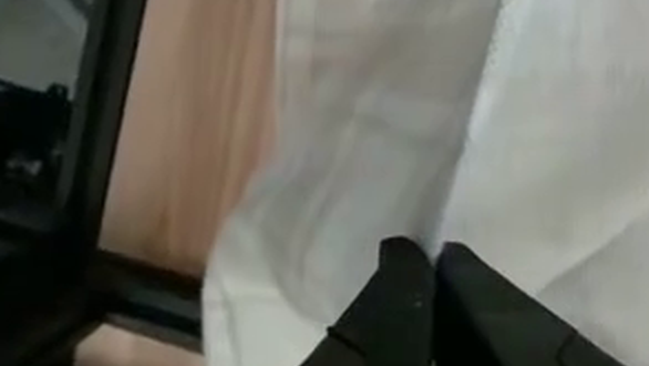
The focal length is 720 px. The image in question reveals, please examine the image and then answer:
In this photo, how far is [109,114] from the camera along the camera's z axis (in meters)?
0.288

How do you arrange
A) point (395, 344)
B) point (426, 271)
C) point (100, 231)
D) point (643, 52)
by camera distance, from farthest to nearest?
1. point (100, 231)
2. point (643, 52)
3. point (426, 271)
4. point (395, 344)

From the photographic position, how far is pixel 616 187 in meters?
0.249

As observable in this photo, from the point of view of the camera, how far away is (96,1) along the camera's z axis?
0.279m

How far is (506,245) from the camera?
0.258 meters

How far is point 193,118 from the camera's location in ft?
0.924

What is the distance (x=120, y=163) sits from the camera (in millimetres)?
291

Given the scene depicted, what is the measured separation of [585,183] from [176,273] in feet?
0.532

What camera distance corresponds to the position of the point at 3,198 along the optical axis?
1.035 ft

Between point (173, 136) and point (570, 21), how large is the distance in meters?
0.155

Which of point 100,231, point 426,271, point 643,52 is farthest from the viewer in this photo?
point 100,231

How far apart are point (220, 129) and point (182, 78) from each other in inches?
0.95

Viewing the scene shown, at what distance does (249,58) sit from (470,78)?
0.084m

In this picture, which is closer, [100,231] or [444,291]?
[444,291]

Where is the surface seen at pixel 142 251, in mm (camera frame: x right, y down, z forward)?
(-72, 27, 296)

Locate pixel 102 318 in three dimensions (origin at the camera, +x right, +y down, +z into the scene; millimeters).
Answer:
(-84, 52, 286)

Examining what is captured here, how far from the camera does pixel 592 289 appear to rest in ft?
0.846

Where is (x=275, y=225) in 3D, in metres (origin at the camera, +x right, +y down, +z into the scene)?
(-0.017, 0.015, 0.257)

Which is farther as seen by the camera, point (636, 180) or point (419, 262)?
point (636, 180)

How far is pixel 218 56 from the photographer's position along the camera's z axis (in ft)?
0.903

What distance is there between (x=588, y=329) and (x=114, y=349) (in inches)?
7.30

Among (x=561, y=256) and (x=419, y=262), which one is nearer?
(x=419, y=262)

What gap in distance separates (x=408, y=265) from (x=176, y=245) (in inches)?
8.25
